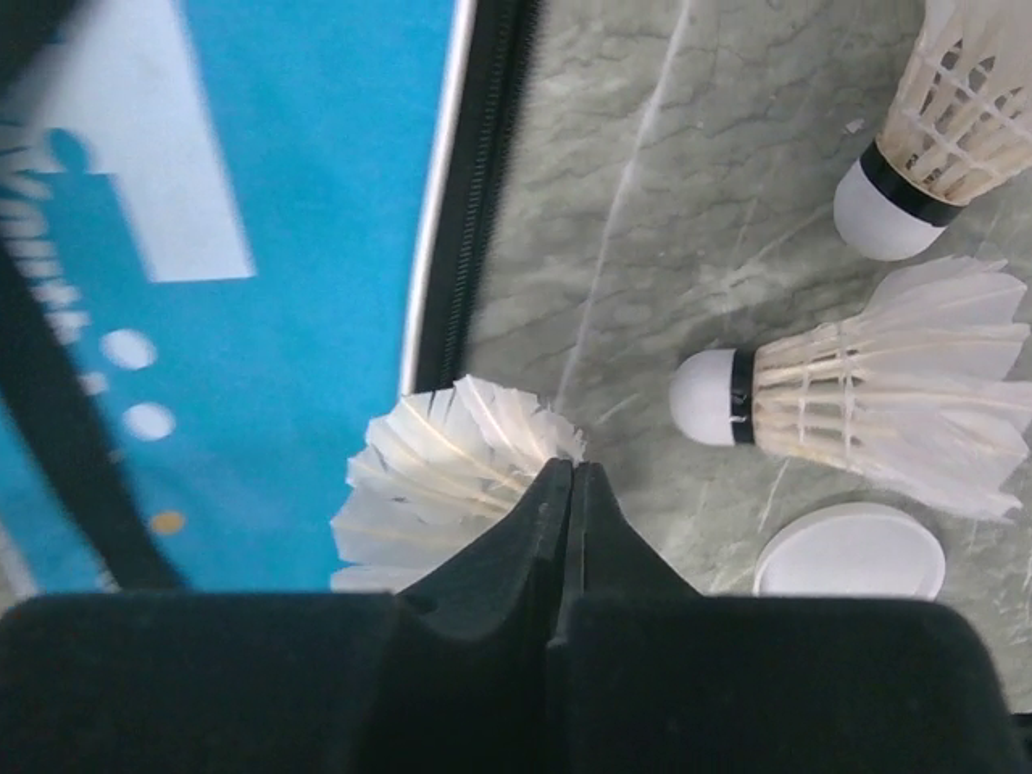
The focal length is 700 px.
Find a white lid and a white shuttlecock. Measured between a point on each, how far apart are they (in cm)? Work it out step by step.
White lid: at (857, 549), depth ≈ 24.4 cm
White shuttlecock: at (1027, 68), depth ≈ 12.5 cm
Gap across the image ≈ 11.5 cm
Depth gap = 24.4 - 12.5 = 11.9 cm
Distance = sqrt(gap across the image^2 + depth gap^2) = sqrt(11.5^2 + 11.9^2) = 16.5 cm
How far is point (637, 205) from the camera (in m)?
0.18
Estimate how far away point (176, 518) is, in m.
0.22
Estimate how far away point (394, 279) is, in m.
0.18
